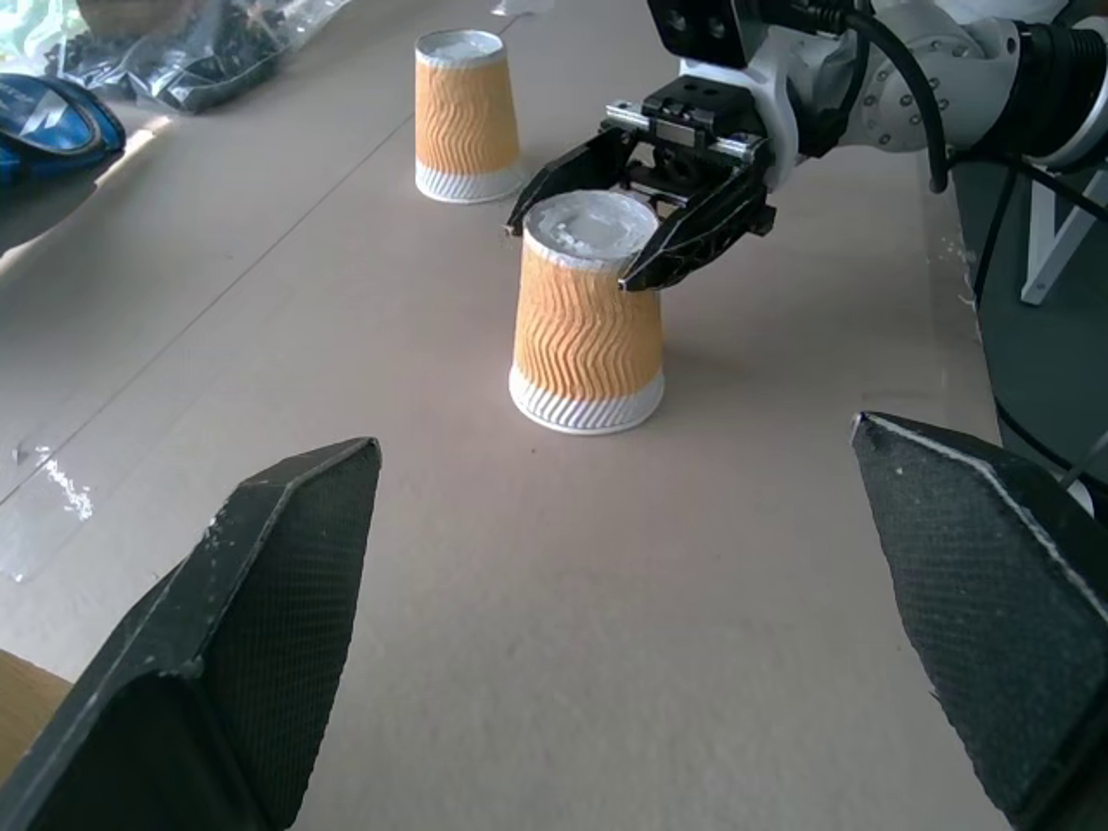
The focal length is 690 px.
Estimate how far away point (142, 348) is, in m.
0.343
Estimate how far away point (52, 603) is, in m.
0.248
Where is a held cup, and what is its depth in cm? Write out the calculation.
Position in the image: (589, 321)
Edges: (586, 191), (586, 433)
Apparent size = 433 - 191 = 242 px
Real size ≈ 10.1 cm
Distance = focal length * real size / apparent size = 690 * 10.1 / 242 = 28.8 cm
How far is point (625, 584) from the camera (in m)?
0.252
